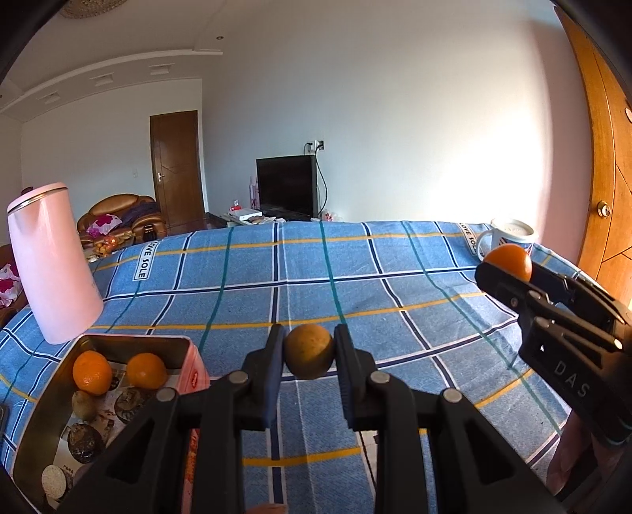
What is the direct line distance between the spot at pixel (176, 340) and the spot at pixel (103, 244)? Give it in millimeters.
Approx. 2071 mm.

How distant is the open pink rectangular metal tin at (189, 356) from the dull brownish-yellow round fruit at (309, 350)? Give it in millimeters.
Approx. 111 mm.

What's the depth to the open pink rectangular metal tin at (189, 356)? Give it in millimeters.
Approx. 159 mm.

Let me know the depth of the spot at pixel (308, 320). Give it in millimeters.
Approx. 273 mm.

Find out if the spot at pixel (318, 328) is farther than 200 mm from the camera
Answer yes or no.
No.

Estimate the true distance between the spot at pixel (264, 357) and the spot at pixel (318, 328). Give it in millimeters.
Approx. 32 mm.

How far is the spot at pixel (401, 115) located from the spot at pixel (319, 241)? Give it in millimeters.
Approx. 1153 mm.

